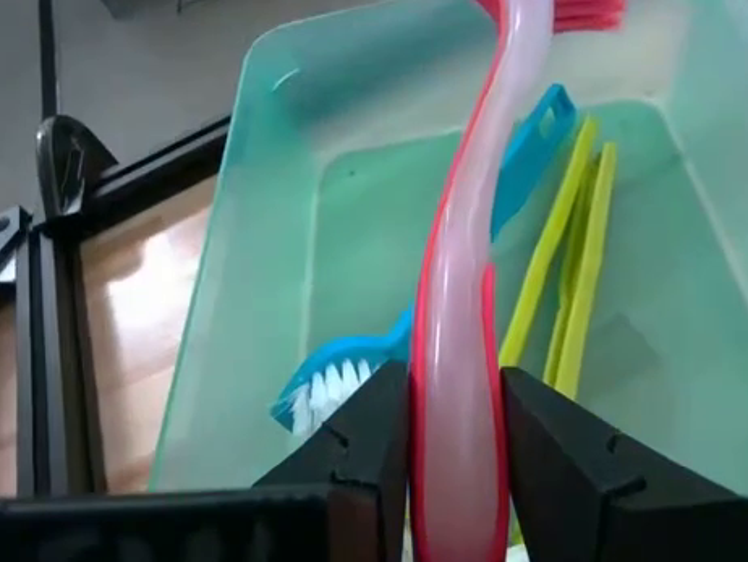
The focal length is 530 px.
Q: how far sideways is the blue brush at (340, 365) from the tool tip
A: left 3.3 centimeters
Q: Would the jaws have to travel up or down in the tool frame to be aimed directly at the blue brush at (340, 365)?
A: down
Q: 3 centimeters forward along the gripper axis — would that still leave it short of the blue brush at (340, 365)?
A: yep
